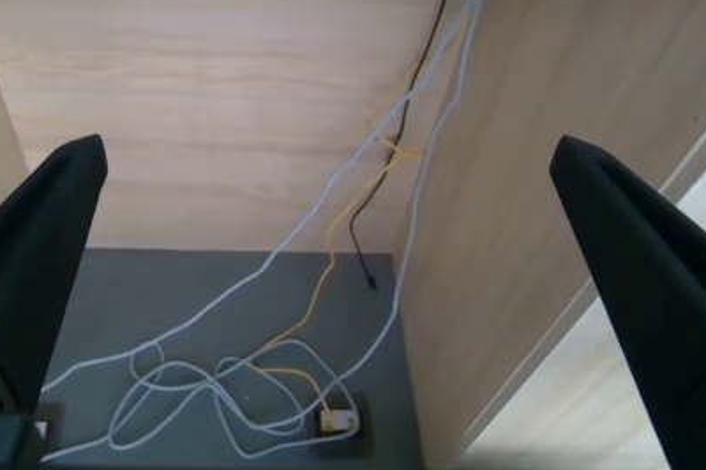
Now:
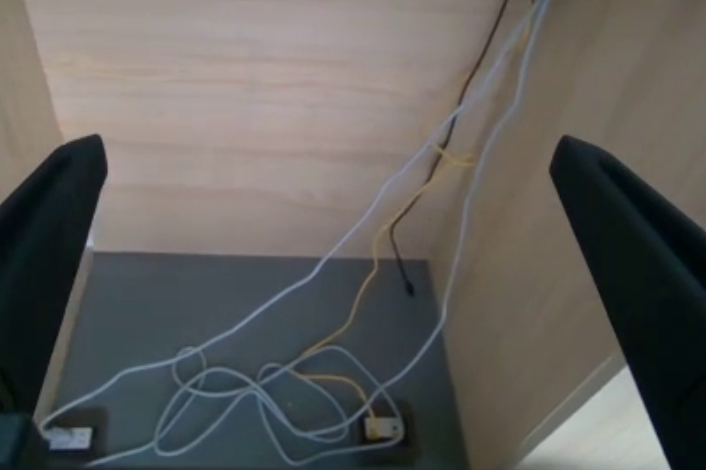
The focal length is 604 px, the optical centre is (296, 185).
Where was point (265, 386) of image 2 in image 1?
[221, 379]
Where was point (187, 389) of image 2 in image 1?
[144, 383]
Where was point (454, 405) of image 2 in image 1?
[411, 397]
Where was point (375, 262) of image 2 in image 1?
[331, 256]
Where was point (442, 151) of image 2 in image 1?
[393, 144]
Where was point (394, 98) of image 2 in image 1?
[344, 90]
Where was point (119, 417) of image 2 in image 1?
[74, 412]
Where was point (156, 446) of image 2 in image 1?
[110, 439]
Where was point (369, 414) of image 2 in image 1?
[323, 406]
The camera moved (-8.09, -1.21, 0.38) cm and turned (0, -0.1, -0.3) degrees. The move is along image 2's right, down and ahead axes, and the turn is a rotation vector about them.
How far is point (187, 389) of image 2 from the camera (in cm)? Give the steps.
Same point in image 1: (144, 383)
Lens distortion: small
With the camera's turn undone = (144, 383) rotated by (0, 0.1, 0.3) degrees = (144, 382)
Shift in x = 144 - 187 = -43 px
Pixels from centre = 144 - 296 = -152 px
Depth = (focal length * move right - pixels from centre * move ahead) / shift = (604 * (-8.09) - (-152) * 0.38) / (-43) = (-4886.36 - (-57.76)) / (-43) = -4828.6 / (-43) = 112.3 cm
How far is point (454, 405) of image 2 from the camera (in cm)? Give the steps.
Same point in image 1: (411, 397)
Lens distortion: small
With the camera's turn undone = (411, 397) rotated by (0, 0.1, 0.3) degrees = (411, 398)
Shift in x = 411 - 454 = -43 px
Pixels from centre = 411 - 296 = 115 px
Depth = (focal length * move right - pixels from centre * move ahead) / shift = (604 * (-8.09) - 115 * 0.38) / (-43) = (-4886.36 - 43.7) / (-43) = -4930.06 / (-43) = 114.7 cm
